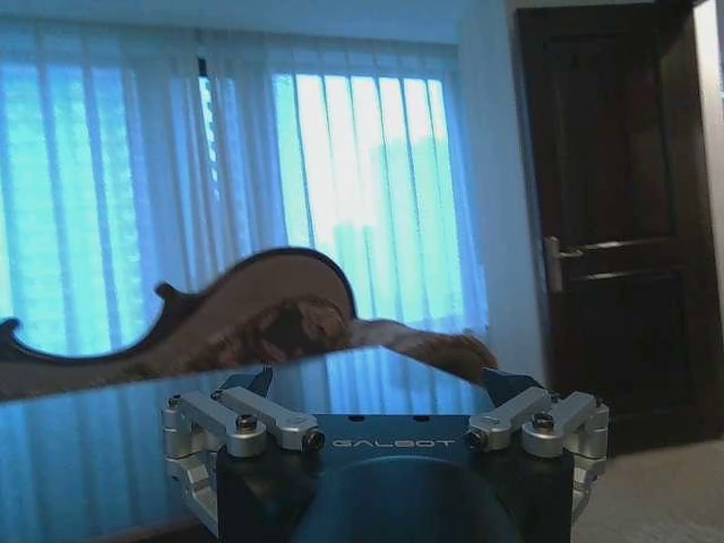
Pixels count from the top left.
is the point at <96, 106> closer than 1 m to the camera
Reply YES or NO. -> NO.
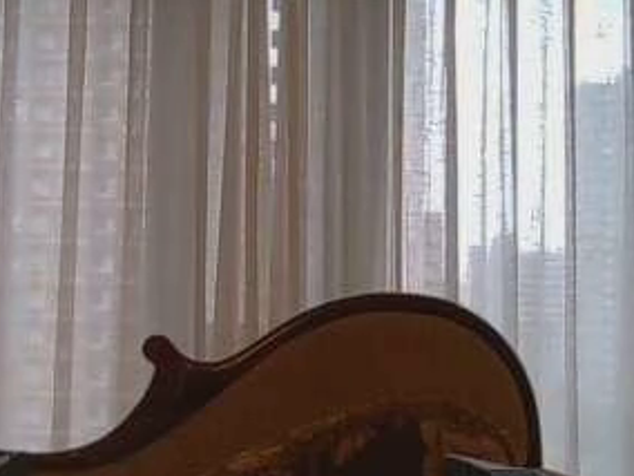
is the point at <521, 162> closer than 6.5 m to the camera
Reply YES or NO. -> YES.
